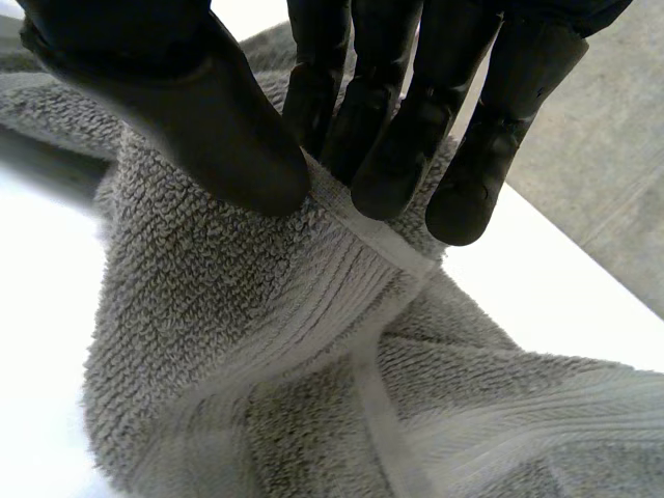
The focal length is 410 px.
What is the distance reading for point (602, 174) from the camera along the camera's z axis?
0.622 metres

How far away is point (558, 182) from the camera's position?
0.672m

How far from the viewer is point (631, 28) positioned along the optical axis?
0.603m

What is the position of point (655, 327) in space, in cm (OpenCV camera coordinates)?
(41.1, 10.3, 50.9)

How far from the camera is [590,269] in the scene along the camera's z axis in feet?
1.849

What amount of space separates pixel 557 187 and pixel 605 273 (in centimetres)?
16.6

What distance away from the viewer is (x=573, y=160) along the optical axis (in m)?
0.655

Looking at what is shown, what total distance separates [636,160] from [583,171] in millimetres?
70

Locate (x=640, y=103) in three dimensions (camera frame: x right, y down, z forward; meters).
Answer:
(0.454, -0.207, 0.589)

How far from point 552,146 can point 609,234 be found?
6.82 inches

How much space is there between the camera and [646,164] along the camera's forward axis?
1.897 ft

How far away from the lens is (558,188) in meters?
0.671

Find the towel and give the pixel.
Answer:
[260, 363]

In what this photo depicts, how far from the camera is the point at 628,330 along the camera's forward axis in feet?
1.494
